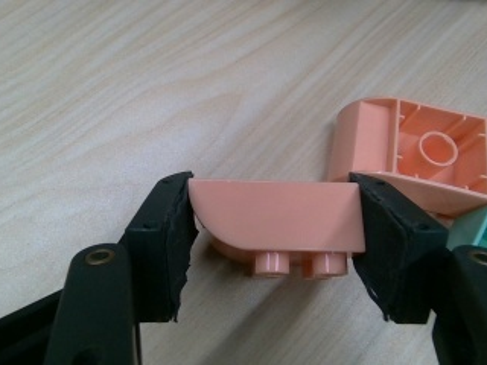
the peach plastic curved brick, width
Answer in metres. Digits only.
0.023
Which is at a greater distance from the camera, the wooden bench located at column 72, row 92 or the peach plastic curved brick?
wooden bench
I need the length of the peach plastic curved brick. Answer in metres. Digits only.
0.038
